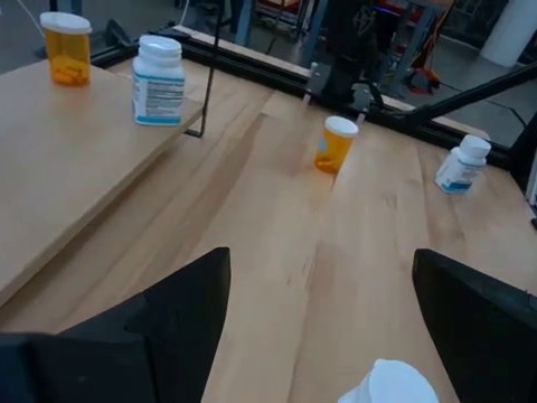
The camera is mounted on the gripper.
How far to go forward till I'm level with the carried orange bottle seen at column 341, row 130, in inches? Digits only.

15.1

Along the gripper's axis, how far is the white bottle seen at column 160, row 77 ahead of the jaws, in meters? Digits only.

0.284

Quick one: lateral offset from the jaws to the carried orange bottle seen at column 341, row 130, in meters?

0.049 to the right

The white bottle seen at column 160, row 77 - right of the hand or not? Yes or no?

no

